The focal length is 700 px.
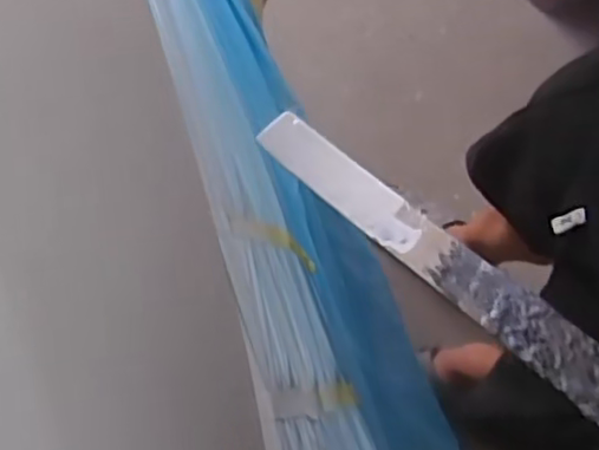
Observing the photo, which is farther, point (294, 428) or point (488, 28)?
point (488, 28)

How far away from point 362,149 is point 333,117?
8.2 cm

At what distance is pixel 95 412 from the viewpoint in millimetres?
429

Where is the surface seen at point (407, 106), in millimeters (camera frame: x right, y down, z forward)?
(208, -234, 1392)

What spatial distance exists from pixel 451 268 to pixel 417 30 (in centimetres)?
108.3

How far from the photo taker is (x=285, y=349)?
1.342 feet

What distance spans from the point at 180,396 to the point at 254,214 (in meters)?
0.123

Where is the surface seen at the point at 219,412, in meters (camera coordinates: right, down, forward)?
(-0.050, 0.113, 0.434)

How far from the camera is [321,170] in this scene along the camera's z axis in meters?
0.419

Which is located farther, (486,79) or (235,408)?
(486,79)

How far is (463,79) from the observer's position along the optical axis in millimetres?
1410

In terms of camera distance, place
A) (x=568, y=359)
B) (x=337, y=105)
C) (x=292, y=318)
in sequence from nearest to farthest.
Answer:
(x=568, y=359)
(x=292, y=318)
(x=337, y=105)

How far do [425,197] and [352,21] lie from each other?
368 mm

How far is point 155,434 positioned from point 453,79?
1.138 m

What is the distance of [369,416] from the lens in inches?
20.93

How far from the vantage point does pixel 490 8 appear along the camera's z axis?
1.412 meters

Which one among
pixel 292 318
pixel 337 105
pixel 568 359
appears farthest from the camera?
pixel 337 105

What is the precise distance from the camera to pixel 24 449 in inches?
15.83

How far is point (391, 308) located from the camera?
60.5cm

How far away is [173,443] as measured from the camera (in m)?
0.412

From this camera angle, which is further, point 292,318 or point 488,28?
point 488,28

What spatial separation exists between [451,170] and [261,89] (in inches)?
34.43

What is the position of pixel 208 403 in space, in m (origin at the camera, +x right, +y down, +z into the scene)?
(-0.057, 0.109, 0.442)
